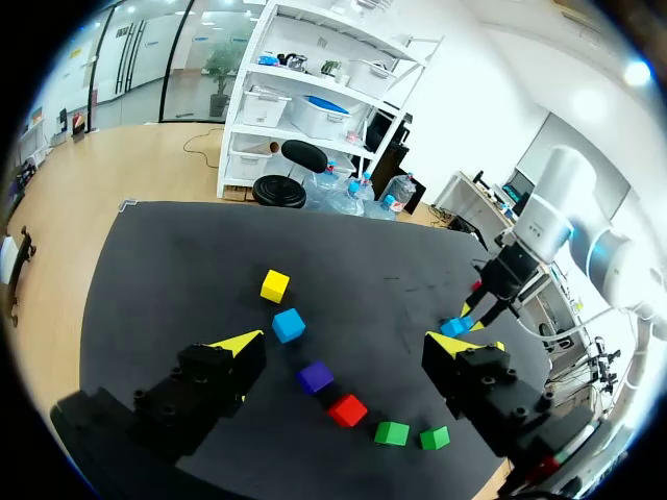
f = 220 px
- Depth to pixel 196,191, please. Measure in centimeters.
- 133 cm
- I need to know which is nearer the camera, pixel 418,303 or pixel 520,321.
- pixel 418,303
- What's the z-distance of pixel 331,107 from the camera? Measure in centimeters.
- 127 cm
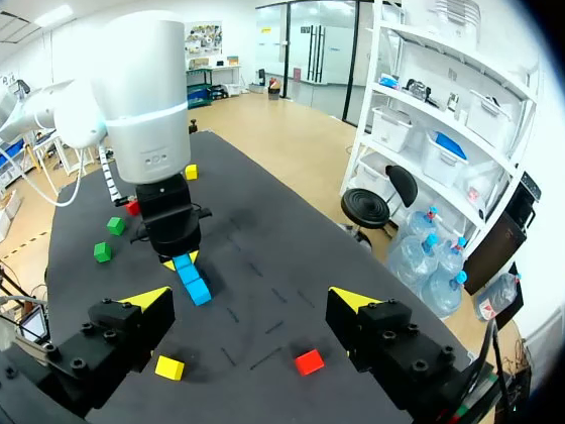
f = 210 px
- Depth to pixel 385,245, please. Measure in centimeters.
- 140 cm
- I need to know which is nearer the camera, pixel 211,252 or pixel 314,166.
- pixel 211,252
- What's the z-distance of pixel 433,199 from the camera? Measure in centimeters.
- 129 cm
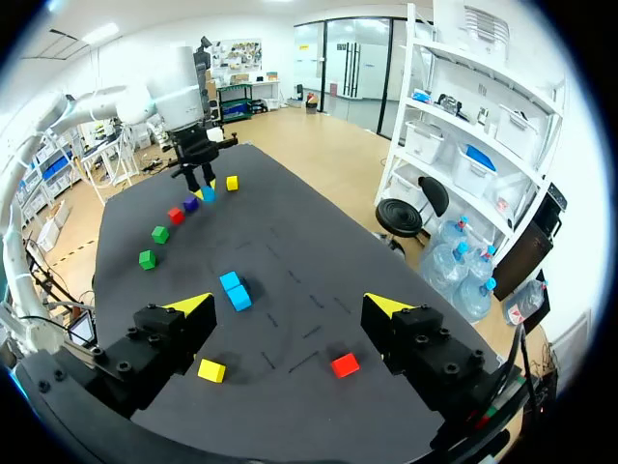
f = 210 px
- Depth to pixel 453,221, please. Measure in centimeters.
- 99 cm
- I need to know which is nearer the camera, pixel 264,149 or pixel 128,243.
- pixel 128,243
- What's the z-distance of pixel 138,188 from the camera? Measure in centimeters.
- 59 cm
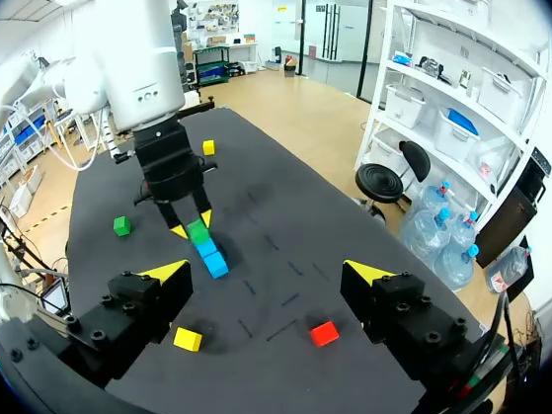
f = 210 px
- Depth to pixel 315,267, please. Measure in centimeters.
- 36 cm
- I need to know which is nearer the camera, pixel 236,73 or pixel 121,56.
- pixel 121,56
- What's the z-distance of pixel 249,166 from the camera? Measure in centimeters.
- 54 cm
